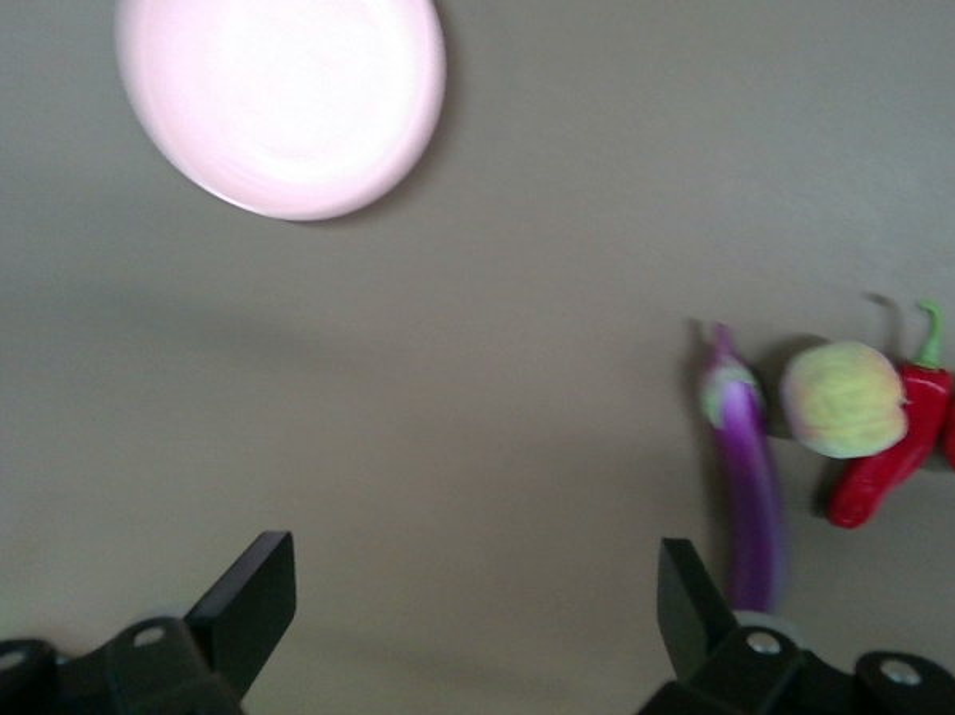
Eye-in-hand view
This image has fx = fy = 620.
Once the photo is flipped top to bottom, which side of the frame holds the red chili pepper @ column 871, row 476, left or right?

right

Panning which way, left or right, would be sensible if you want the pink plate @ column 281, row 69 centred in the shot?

left

